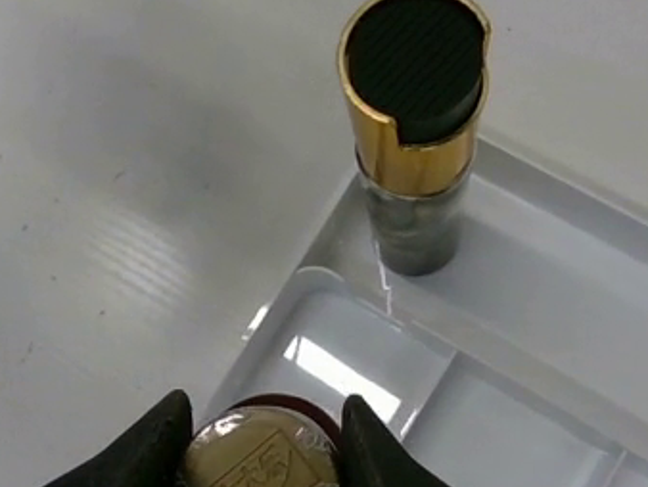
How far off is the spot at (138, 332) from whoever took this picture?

37.9 cm

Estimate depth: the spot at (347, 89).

21.1 cm

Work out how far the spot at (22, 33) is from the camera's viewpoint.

43.7 cm

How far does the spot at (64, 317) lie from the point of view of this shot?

38.6 cm

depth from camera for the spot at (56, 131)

41.6 cm

